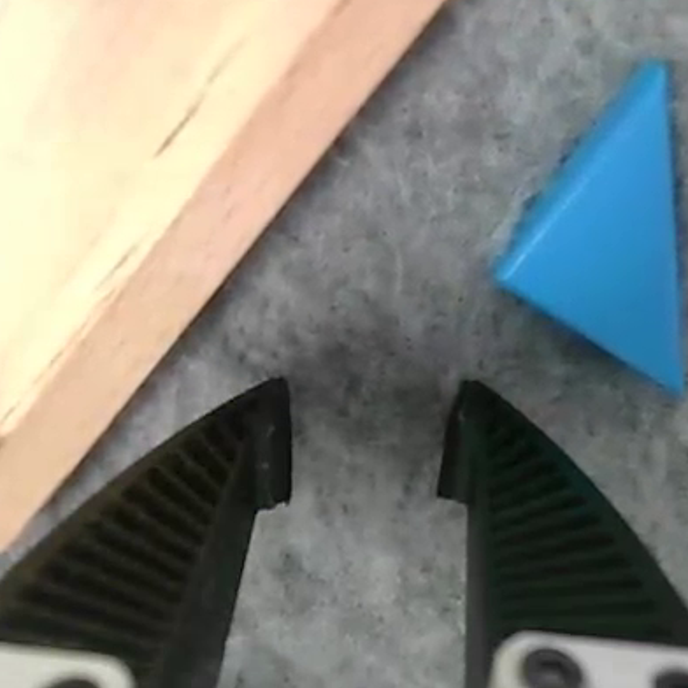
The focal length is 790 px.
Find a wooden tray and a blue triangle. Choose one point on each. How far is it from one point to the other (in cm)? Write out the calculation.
Wooden tray: pixel (44, 120), depth ≈ 10.4 cm
Blue triangle: pixel (590, 257), depth ≈ 10.6 cm
Gap in the image plane ≈ 7.4 cm
Depth gap = 10.6 − 10.4 = 0.2 cm
Distance = √(gap in the image plane² + depth gap²) = √(7.4² + 0.2²) = 7.4 cm
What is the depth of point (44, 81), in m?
0.102
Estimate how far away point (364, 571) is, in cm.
13.2
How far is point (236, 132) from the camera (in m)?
0.105
